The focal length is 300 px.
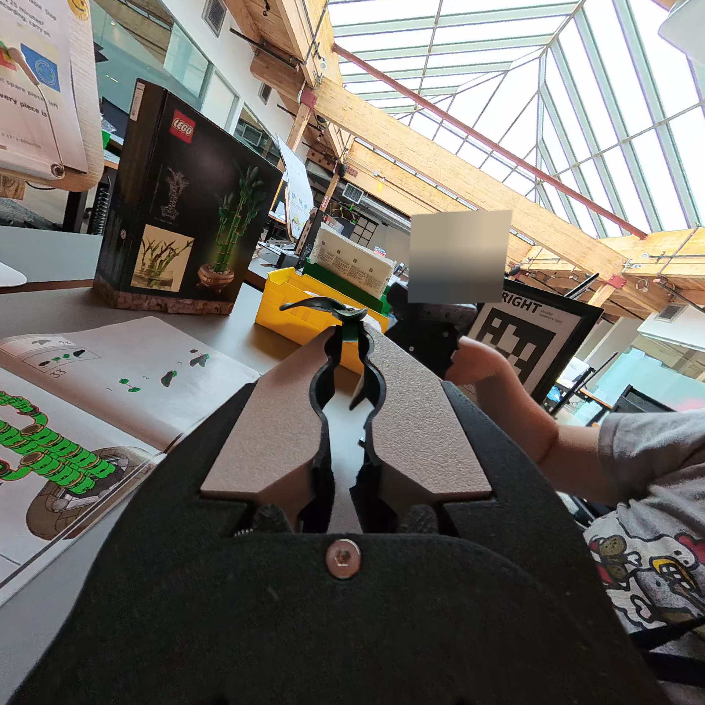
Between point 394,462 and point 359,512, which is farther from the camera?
point 359,512

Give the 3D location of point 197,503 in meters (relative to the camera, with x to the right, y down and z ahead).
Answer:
(-0.033, 0.032, 0.062)

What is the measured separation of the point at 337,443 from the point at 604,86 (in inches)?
306.10

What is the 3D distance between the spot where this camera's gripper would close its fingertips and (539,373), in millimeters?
592

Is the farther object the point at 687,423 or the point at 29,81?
the point at 687,423

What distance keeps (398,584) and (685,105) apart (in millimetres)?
7750

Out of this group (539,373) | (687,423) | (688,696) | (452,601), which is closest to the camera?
(452,601)

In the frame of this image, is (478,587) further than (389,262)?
No

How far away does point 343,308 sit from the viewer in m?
0.128

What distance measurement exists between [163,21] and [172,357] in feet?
20.416

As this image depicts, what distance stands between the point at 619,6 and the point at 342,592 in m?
7.674

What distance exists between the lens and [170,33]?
414.3 cm

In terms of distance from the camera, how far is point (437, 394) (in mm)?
90

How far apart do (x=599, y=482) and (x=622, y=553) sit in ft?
0.353

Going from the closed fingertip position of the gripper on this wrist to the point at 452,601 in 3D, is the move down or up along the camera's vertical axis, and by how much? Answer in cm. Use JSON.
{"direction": "down", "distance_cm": 5.2}

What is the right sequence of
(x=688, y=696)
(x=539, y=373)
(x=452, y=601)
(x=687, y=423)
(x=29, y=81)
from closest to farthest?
(x=452, y=601)
(x=688, y=696)
(x=29, y=81)
(x=687, y=423)
(x=539, y=373)

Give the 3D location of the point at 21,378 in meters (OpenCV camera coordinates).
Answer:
(-0.271, 0.021, 0.243)

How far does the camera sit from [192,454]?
0.239 ft

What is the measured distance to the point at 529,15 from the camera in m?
4.676

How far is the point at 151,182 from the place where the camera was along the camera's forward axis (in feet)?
1.144

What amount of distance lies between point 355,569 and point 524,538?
0.108ft

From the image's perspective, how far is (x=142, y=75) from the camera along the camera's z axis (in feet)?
13.409

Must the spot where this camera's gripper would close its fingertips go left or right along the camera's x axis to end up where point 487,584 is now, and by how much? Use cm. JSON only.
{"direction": "right", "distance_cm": 2.2}

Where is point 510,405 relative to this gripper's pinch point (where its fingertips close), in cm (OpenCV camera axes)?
(22.2, 8.9, 26.2)

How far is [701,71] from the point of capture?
13.389 feet

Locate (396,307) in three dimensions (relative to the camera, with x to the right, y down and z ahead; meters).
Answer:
(0.044, -0.044, 0.291)

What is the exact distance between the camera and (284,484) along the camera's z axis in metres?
0.066
